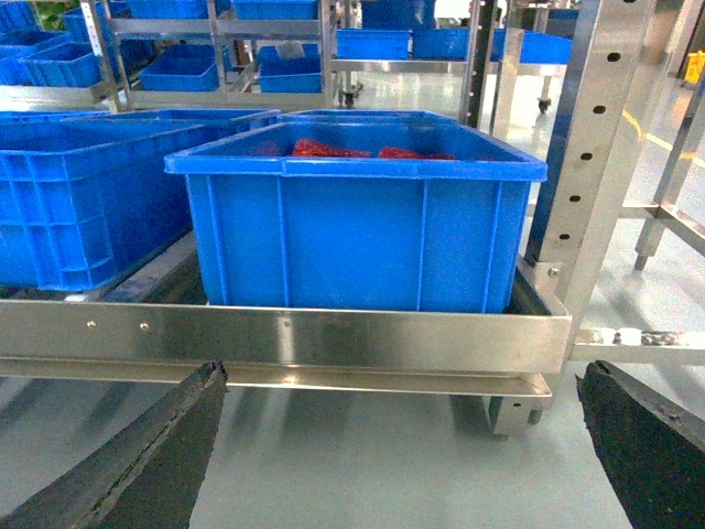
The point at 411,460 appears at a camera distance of 0.71 m.
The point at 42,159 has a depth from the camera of 0.45 m.
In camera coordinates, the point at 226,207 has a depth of 0.42 m.
